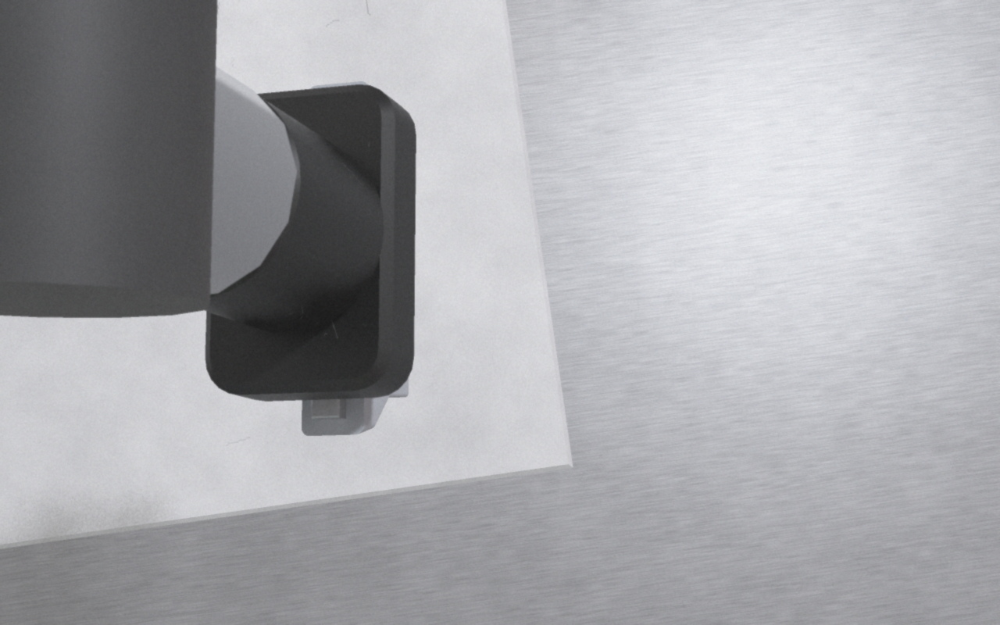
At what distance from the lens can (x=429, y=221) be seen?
30.67 inches

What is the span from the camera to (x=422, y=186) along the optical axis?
0.78m

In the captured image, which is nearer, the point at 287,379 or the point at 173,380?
the point at 287,379

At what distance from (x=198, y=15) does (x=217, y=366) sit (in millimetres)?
157

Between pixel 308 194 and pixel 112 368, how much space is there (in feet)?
1.24

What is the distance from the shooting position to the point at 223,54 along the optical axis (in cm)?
78.7

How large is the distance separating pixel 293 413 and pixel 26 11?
459mm

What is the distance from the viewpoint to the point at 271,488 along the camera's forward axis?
767 millimetres

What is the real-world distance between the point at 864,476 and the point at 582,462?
282mm

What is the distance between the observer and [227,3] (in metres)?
0.79

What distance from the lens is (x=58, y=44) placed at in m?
0.33

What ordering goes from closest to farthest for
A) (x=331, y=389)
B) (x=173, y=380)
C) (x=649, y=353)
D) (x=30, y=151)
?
1. (x=30, y=151)
2. (x=331, y=389)
3. (x=173, y=380)
4. (x=649, y=353)

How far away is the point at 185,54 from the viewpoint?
1.129 ft

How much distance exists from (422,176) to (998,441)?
3.469ft

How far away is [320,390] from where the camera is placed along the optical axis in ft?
1.57

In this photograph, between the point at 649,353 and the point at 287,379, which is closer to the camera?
the point at 287,379

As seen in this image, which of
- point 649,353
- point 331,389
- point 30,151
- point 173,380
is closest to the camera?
point 30,151

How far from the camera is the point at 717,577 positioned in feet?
5.45

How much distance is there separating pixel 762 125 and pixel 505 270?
980 millimetres

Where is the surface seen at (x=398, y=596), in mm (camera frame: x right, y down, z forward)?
(-101, 282, 1659)

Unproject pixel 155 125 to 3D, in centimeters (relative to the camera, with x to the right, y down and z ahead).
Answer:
(-6.9, -3.8, 33.6)

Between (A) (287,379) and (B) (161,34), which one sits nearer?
(B) (161,34)

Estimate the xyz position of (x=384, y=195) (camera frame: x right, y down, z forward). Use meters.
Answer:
(-0.033, -0.034, 0.480)
